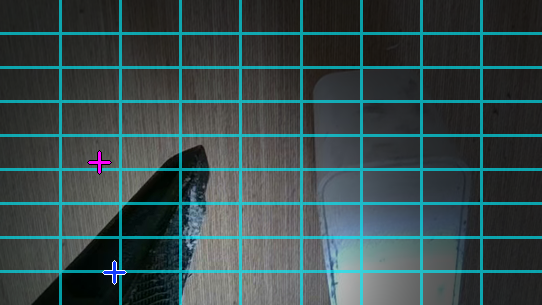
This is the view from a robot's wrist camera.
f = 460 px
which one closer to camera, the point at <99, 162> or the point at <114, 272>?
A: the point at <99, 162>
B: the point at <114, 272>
B: the point at <114, 272>

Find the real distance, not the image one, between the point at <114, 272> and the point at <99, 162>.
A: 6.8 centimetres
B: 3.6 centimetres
A: 6.8 centimetres

